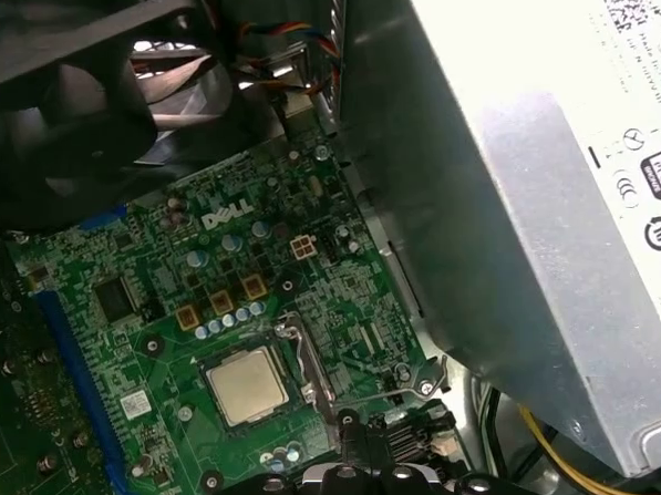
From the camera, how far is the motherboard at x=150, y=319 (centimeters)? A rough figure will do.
Approximately 22 centimeters.
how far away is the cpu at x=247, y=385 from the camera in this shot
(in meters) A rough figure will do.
I'd say 0.22 meters.
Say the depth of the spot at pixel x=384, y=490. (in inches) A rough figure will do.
The camera is 4 inches from the spot at pixel x=384, y=490.
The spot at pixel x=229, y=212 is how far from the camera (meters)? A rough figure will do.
Close to 0.23 meters.
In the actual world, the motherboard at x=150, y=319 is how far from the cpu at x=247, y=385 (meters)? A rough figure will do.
Around 0.06 meters.
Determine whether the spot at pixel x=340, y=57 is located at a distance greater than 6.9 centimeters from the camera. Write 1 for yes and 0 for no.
1
